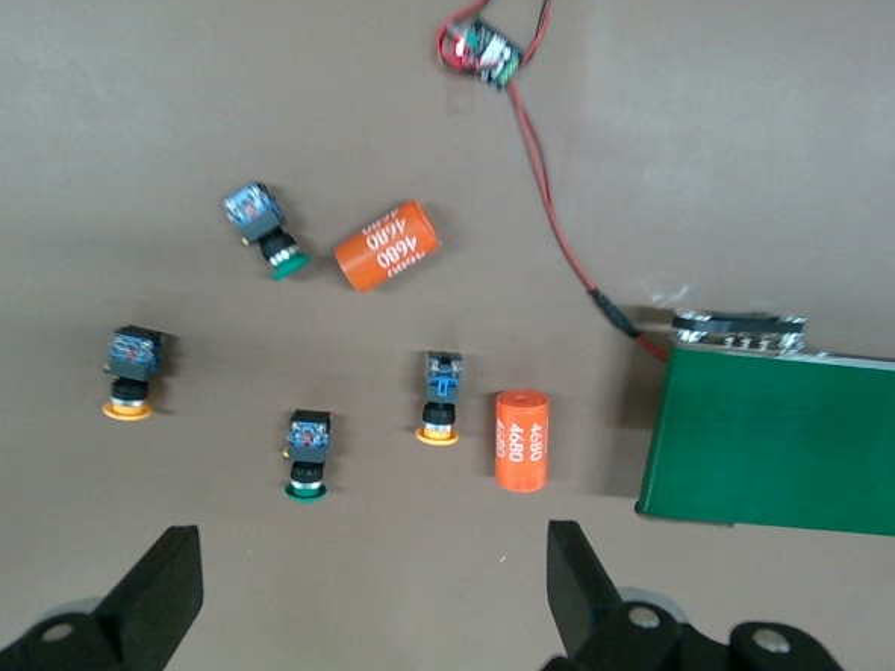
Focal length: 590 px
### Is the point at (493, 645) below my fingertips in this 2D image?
yes

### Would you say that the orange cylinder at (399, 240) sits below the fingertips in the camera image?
no

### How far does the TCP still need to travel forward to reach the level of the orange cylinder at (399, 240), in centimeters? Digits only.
31.4

